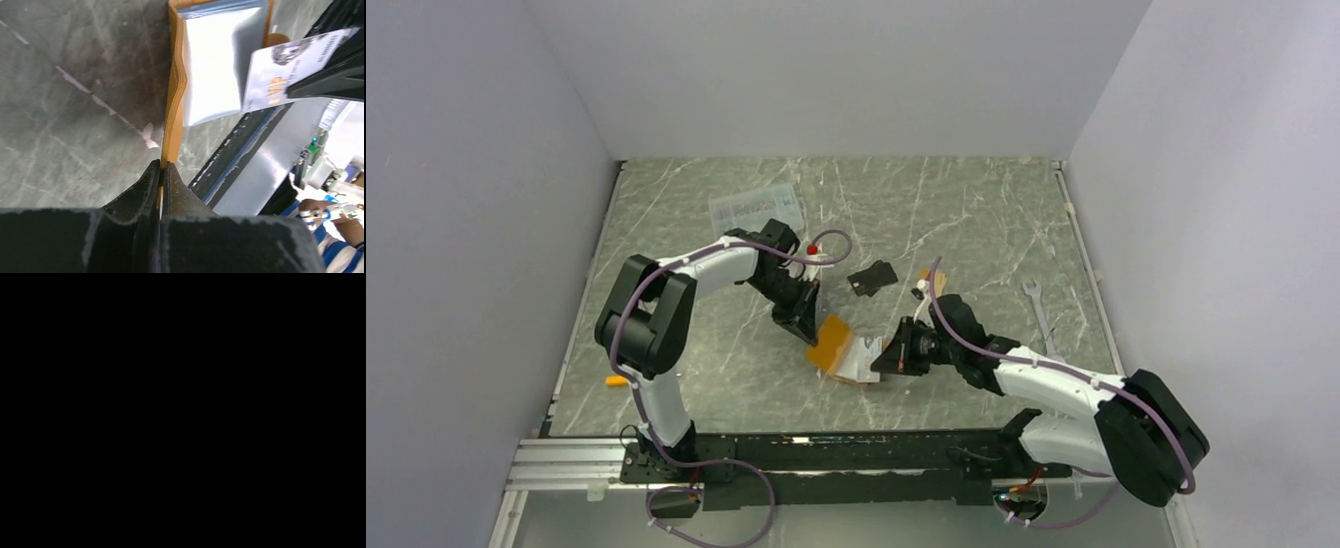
Which one is more in the foreground, the whitish card at (286, 70) or the spot at (269, 226)? Answer: Comparing the whitish card at (286, 70) with the spot at (269, 226), the nearer to the camera is the spot at (269, 226).
How far away does the spot at (14, 205) sit from the point where this was shot in cm? Answer: The spot at (14, 205) has a depth from the camera of 14.4 cm.
Need to know the nearer one: the spot at (324, 112) or the spot at (42, 82). Answer: For the spot at (324, 112) versus the spot at (42, 82), closer to the camera is the spot at (42, 82).
What's the camera's distance to the spot at (4, 127) in cm? Answer: The camera is separated from the spot at (4, 127) by 11.8 cm.
